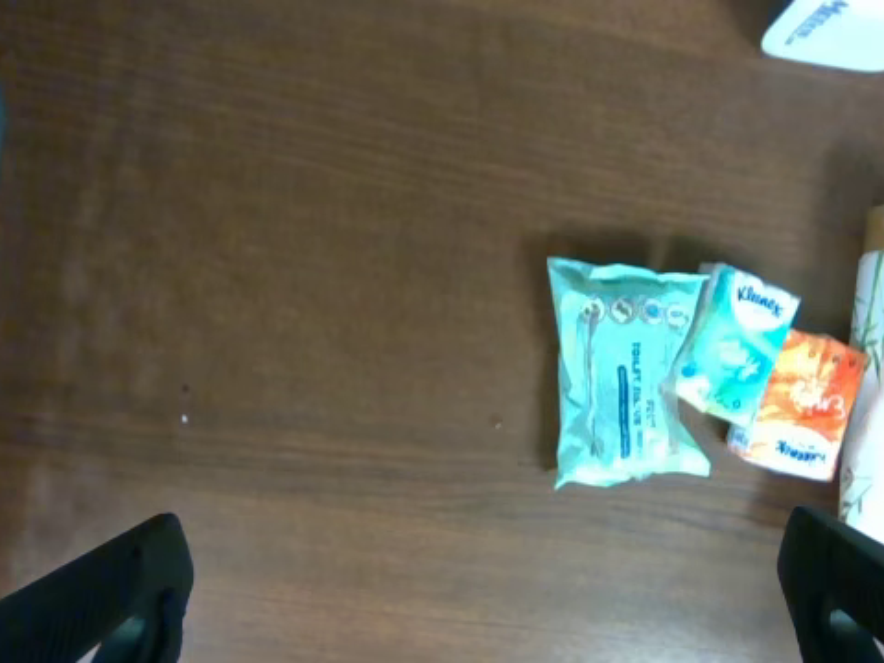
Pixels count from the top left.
[request] How much is the width of the orange packet at [792, 439], in millimetres? Tell me briefly.
[reply] The real width of the orange packet at [792, 439] is roughly 47 millimetres.
[request] Along whichever side is longest, how long is the orange packet at [792, 439], in millimetres? Tell me briefly.
[reply] Measured end to end, the orange packet at [792, 439] is approximately 76 millimetres.
[request] what depth is the orange packet at [792, 439] at
(in millimetres) Tell me briefly.
[reply] The orange packet at [792, 439] has a depth from the camera of 325 millimetres.
